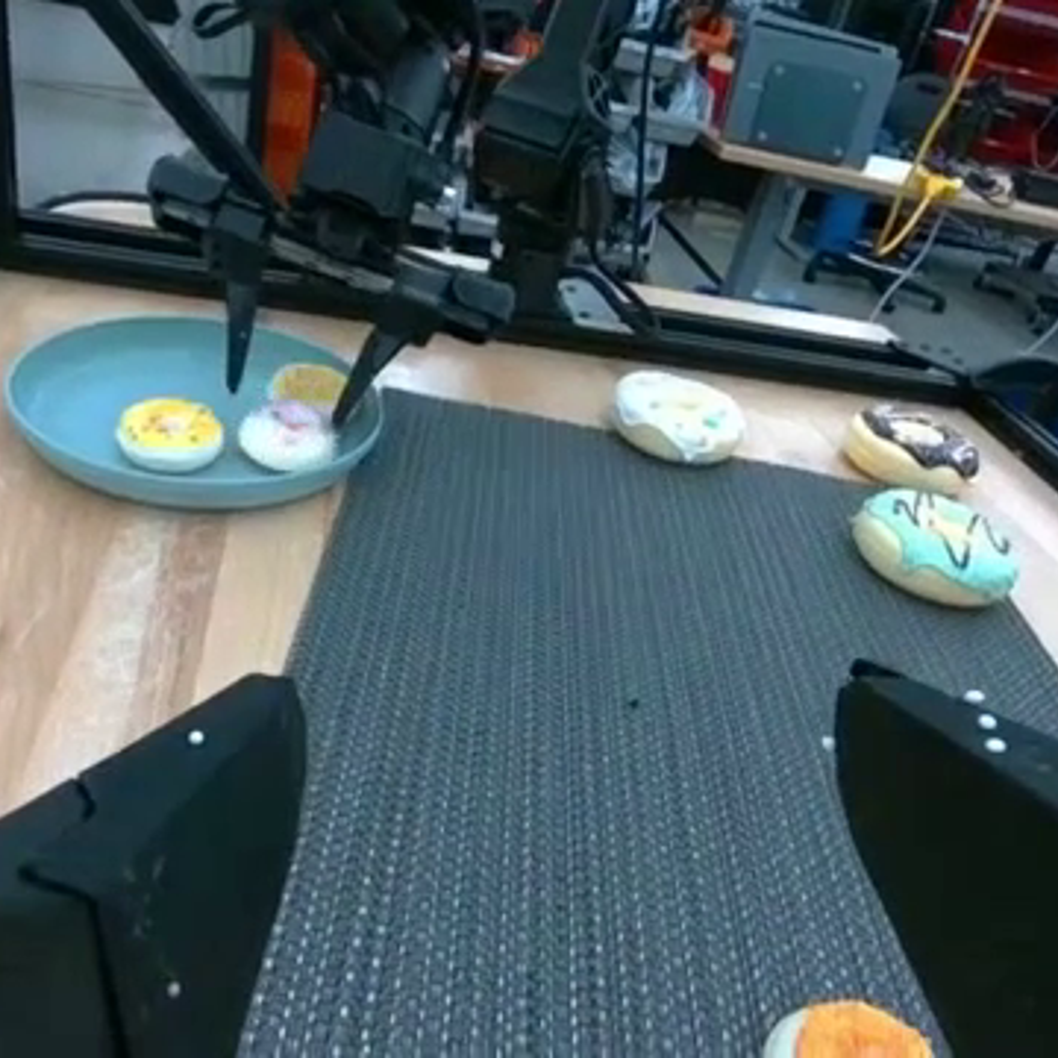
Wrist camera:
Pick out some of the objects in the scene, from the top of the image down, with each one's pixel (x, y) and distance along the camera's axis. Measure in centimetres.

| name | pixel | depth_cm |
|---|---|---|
| gray metal box | [800, 89] | 208.7 |
| blue plate | [66, 395] | 48.2 |
| yellow frosted donut | [160, 433] | 44.0 |
| turquoise frosted donut | [936, 548] | 48.0 |

